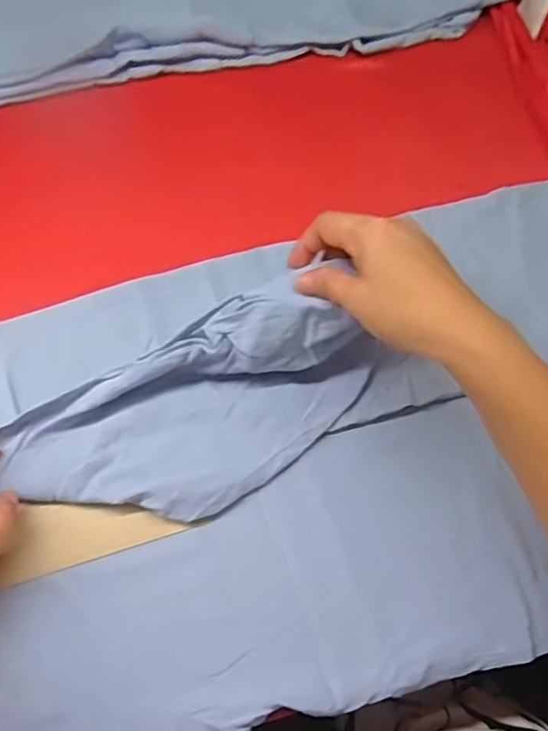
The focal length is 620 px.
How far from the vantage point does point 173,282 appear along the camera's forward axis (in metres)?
0.51

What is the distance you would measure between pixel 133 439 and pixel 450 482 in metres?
0.24

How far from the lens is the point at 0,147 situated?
574mm

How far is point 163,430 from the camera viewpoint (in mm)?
445

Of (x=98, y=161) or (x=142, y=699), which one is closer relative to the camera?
(x=142, y=699)

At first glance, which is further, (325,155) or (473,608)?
(325,155)

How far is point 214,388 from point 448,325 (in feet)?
0.59

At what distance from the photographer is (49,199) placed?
57.2cm

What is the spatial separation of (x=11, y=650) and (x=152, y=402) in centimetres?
19.6

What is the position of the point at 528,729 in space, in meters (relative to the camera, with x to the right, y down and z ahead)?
(0.215, 0.308, 0.478)

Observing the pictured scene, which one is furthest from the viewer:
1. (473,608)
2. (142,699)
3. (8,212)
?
(8,212)

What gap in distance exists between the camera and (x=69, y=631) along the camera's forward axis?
1.295 ft

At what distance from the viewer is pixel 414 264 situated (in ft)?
1.23

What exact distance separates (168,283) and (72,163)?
15.8cm

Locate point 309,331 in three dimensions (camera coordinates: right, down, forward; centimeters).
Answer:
(2.4, -1.9, 43.2)

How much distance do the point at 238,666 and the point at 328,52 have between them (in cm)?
54.3

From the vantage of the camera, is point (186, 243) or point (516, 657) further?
point (186, 243)

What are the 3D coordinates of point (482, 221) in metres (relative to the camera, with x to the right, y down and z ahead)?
(0.173, -0.112, 0.546)

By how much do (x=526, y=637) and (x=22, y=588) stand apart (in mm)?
351

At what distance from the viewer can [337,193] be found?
0.60 metres

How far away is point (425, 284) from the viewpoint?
1.217 ft

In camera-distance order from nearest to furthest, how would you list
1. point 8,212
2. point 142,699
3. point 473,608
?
point 142,699 < point 473,608 < point 8,212

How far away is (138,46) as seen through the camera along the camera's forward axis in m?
0.60
